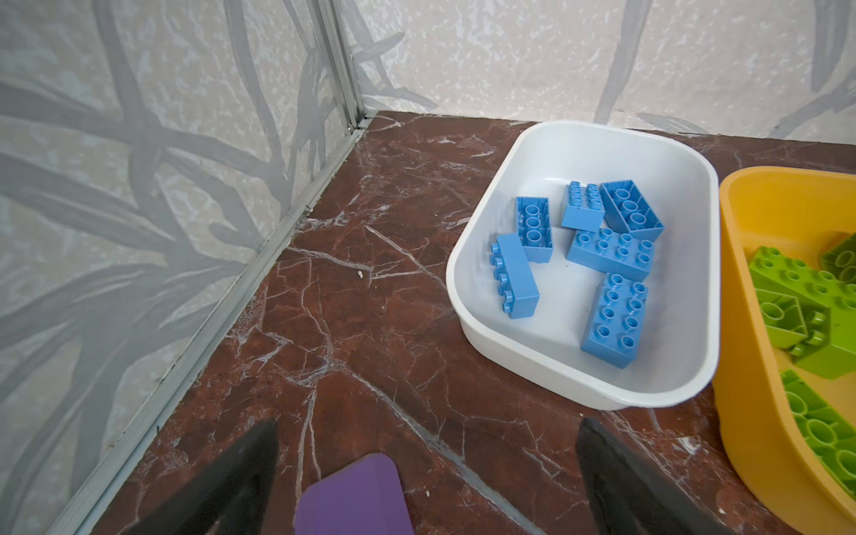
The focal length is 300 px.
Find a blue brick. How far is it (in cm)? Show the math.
Pixel: (518, 290)
Edge pixels: (503, 235), (524, 317)
Span in the image = sqrt((524 - 503)^2 + (317 - 235)^2) = 85 px
True span ≈ 6.9 cm
Distance from the camera = focal length * true span / span in the image = 300 * 6.9 / 85 = 24.4 cm
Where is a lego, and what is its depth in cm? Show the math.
Pixel: (607, 251)
Edge pixels: (606, 271), (617, 232)
Span in the image = sqrt((617 - 606)^2 + (271 - 232)^2) = 41 px
True span ≈ 3.6 cm
Distance from the camera = focal length * true span / span in the image = 300 * 3.6 / 41 = 26.3 cm
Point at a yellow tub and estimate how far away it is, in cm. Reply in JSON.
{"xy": [777, 207], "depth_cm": 25.5}
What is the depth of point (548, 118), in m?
0.45
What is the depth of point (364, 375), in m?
0.24
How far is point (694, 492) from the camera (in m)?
0.18
